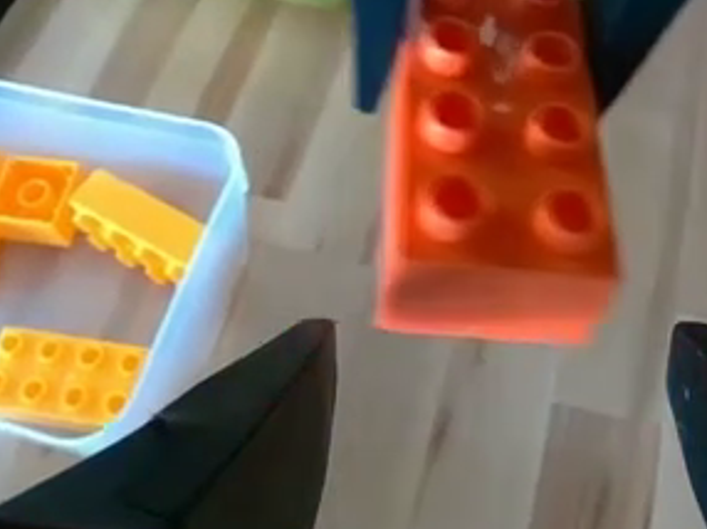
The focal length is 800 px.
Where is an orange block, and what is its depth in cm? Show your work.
Pixel: (498, 243)
Edges: (390, 143), (599, 157)
Span in pixels = √((599 - 390)² + (157 - 143)²) = 209 px
Actual span ≈ 3.1 cm
Depth = focal length · actual span / span in pixels = 800 · 3.1 / 209 = 11.9 cm
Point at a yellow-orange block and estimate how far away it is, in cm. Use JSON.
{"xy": [129, 223], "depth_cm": 32.3}
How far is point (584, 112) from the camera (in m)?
0.126
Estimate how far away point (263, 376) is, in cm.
8.5
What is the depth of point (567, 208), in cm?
11.2
